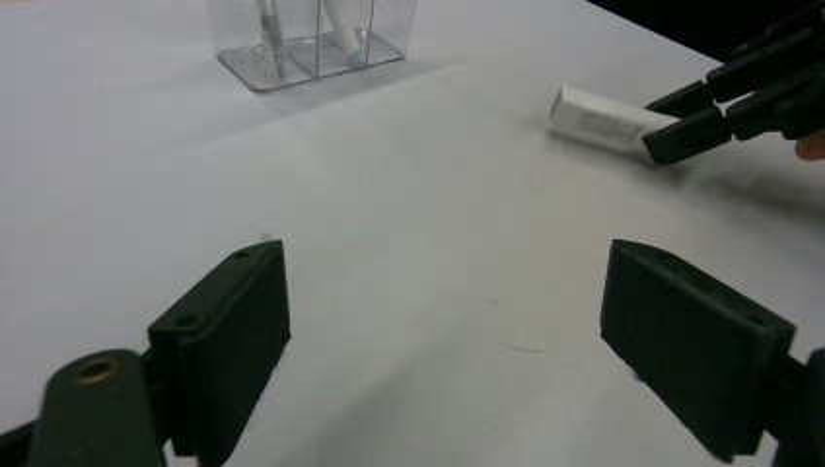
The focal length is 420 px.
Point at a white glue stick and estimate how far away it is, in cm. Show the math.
Location: (596, 121)
Edges: (604, 147), (617, 102)
Size in pixels = √((617 − 604)² + (147 − 102)²) = 47 px
True size ≈ 2.9 cm
Distance from the camera = focal length × true size / size in pixels = 420 × 2.9 / 47 = 25.9 cm
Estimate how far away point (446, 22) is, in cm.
39.4
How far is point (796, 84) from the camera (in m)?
0.207
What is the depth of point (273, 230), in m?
0.186
